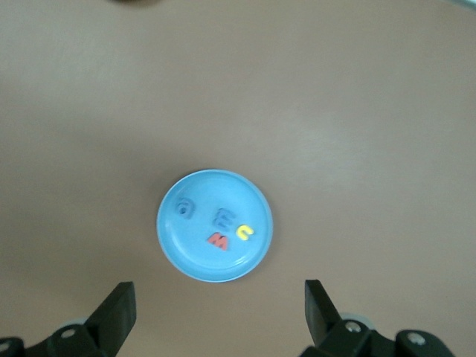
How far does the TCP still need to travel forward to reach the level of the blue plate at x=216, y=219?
approx. 34.3 cm
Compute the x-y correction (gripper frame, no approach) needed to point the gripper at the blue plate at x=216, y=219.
2.8 cm to the left / 5.1 cm down
